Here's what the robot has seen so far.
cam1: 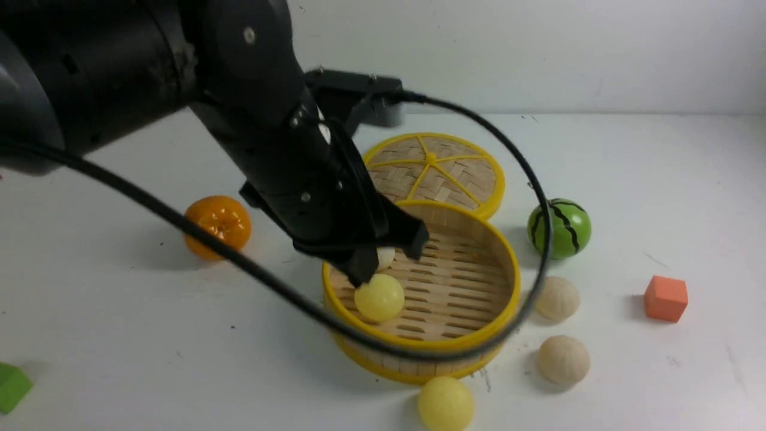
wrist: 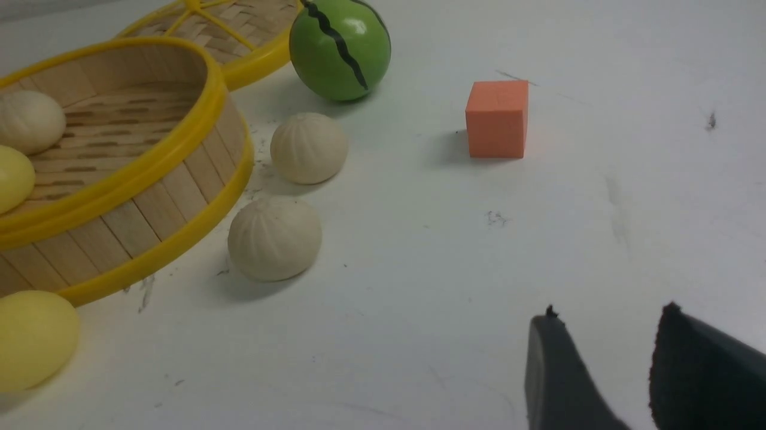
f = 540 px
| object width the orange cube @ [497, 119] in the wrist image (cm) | 3.6 |
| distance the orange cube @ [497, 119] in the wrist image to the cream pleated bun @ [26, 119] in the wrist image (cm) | 32.8 |
